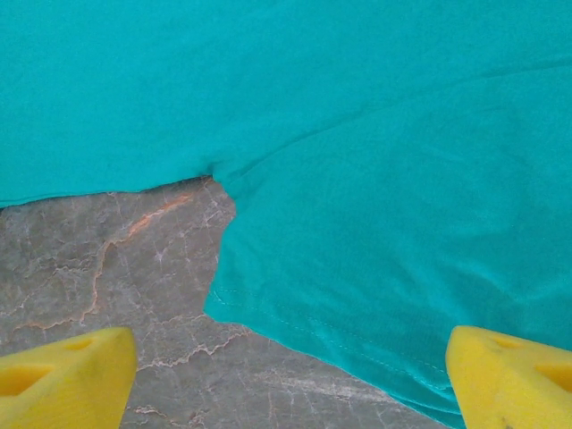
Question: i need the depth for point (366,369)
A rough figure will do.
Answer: 147 mm

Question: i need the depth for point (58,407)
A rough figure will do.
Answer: 65 mm

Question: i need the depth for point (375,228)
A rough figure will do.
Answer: 151 mm

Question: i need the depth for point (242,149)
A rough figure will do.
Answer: 181 mm

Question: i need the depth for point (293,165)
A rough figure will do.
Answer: 168 mm

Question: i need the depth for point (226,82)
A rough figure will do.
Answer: 189 mm

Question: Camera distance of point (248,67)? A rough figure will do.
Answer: 184 mm

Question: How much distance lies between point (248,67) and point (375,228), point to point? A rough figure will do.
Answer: 107 mm

